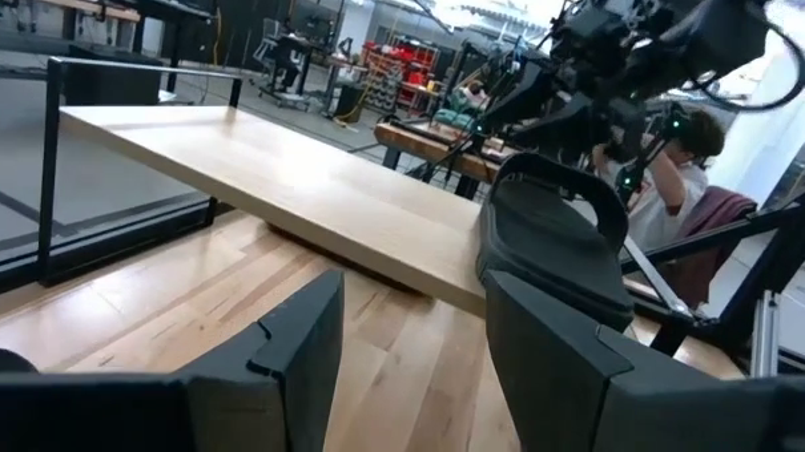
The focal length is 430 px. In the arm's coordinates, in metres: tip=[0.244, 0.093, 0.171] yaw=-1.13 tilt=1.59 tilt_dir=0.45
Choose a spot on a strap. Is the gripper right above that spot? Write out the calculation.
Strap: pixel (526, 164)
Going straight down, the gripper lands: below the picture
Gap right in the picture ≈ 0.099 m
Gap up in the picture ≈ 0.230 m
Picture right, in the arm's axes = (cos(yaw), sin(yaw)) = (cos(-1.13), sin(-1.13)) = (0.427, -0.904)
Picture up, in the arm's axes = (-sin(yaw), cos(yaw)) = (0.904, 0.427)
Move = gap right · picture right + gap up · picture up = 0.099 · (0.427, -0.904) + 0.230 · (0.904, 0.427) = (0.250, 0.009) m
Target = tip + move = (0.244, 0.093) + (0.250, 0.009) = (0.494, 0.102) m
Length of the move = √(0.250² + 0.009²) = 0.250 m
Lined up (within 0.02 m)? 0.250 ≥ 0.02, so no
